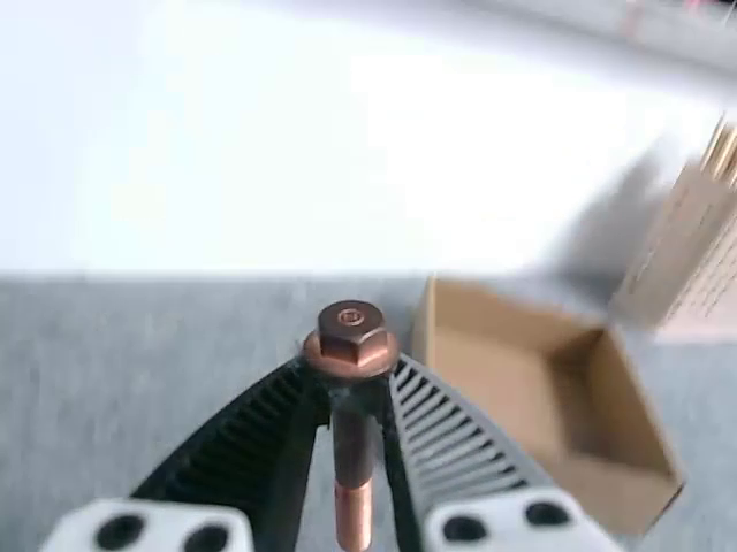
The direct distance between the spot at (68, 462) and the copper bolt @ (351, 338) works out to nine inches.
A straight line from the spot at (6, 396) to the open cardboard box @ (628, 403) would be fifteen inches long.
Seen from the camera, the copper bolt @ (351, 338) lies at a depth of four inches.
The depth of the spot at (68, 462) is eleven inches.
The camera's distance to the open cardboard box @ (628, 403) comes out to fourteen inches.
